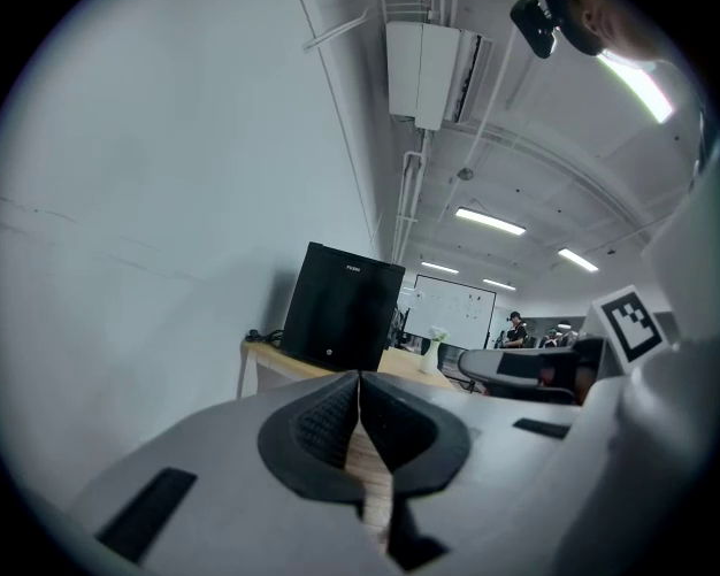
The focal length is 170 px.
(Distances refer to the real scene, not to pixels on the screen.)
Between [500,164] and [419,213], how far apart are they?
7.542ft

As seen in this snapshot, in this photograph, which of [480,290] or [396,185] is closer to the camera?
[480,290]

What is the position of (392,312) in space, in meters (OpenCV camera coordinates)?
(0.132, 0.098, 0.690)

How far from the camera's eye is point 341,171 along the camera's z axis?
1195 millimetres

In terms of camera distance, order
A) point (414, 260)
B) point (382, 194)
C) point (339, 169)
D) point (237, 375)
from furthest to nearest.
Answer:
point (414, 260) > point (382, 194) > point (339, 169) > point (237, 375)

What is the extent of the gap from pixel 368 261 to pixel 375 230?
101.61 inches

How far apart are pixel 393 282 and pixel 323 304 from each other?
0.30 meters

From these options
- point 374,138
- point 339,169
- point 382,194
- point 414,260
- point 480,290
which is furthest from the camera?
point 414,260

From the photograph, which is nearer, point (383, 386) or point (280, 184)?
point (383, 386)

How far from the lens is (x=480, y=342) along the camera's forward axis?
7.360 ft

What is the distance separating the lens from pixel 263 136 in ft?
1.56

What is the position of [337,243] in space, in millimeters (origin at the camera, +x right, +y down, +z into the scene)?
(-206, -413, 1555)

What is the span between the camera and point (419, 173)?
6.378 ft

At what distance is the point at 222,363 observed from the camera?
1.857 ft

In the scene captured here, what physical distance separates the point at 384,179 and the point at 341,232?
2.14 metres

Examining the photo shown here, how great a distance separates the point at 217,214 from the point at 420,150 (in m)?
2.18

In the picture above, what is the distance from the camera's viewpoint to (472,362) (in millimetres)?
129

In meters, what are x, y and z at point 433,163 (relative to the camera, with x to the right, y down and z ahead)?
(1.298, -2.203, 2.560)

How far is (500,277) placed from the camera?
4.62 m

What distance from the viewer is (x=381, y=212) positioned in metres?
3.28

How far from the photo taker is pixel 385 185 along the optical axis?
10.362ft

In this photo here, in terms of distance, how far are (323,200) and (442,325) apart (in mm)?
2335

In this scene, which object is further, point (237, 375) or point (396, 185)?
point (396, 185)
